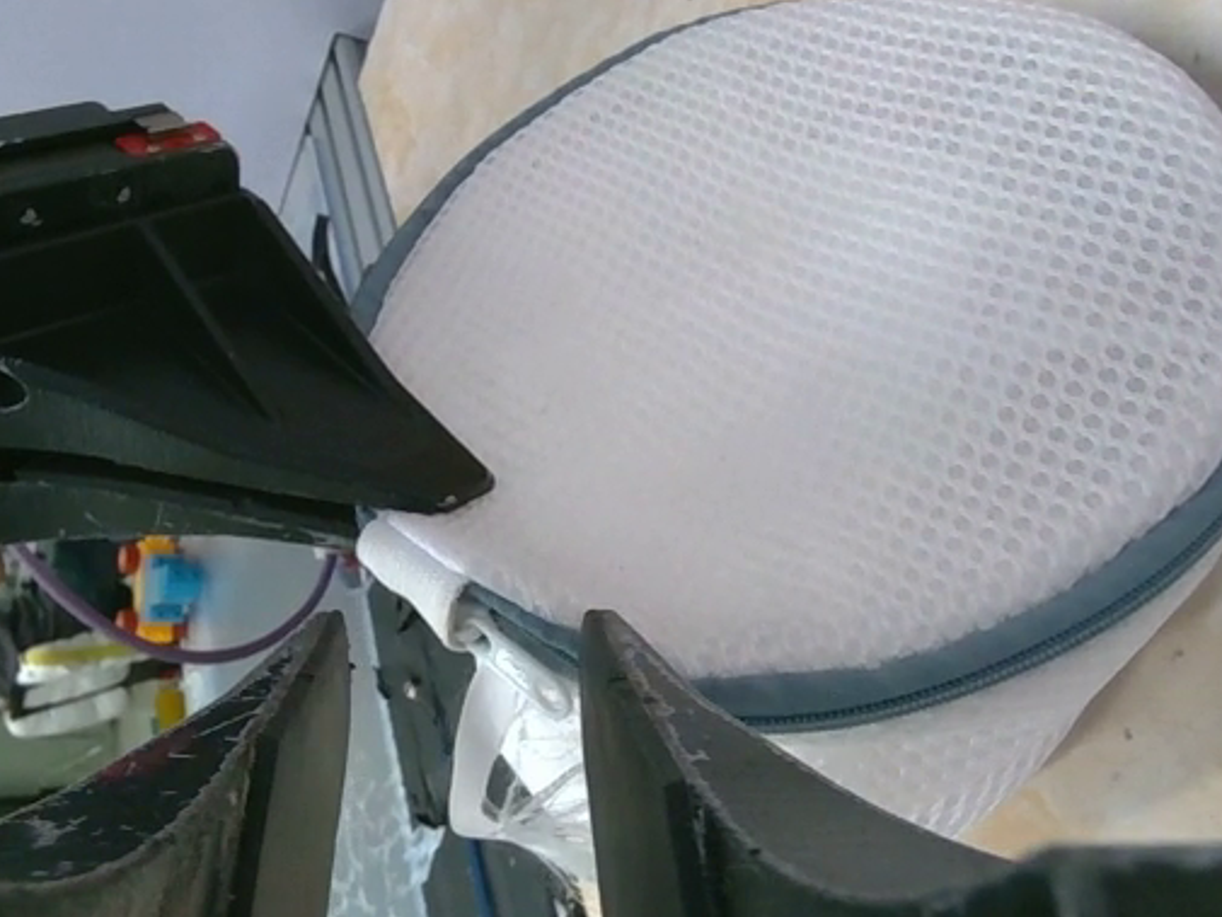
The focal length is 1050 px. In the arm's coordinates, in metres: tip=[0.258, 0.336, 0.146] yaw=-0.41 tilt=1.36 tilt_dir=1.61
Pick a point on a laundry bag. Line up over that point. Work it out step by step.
Laundry bag: pixel (831, 306)
Going straight down, the gripper lands at: (549, 631)
Gap right in the image ≈ 0.012 m
Gap up in the image ≈ 0.056 m
Image right, in the arm's axes = (cos(yaw), sin(yaw)) = (cos(-0.41), sin(-0.41)) = (0.917, -0.399)
Image up, in the arm's axes = (-sin(yaw), cos(yaw)) = (0.399, 0.917)
Move = gap right * image right + gap up * image up = 0.012 * (0.917, -0.399) + 0.056 * (0.399, 0.917) = (0.033, 0.047) m
Target = tip + move = (0.258, 0.336) + (0.033, 0.047) = (0.291, 0.383) m
Length of the move = sqrt(0.033^2 + 0.047^2) = 0.057 m
Lined up before moving (within 0.02 m)? 0.057 >= 0.02, so no
